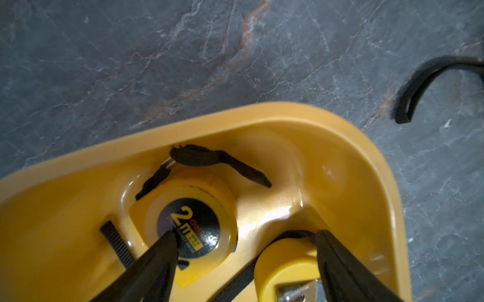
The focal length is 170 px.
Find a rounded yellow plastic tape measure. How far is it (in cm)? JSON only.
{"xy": [190, 204], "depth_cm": 8.9}
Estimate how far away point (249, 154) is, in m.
0.116
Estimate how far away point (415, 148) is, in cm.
12.9
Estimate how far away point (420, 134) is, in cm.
12.8
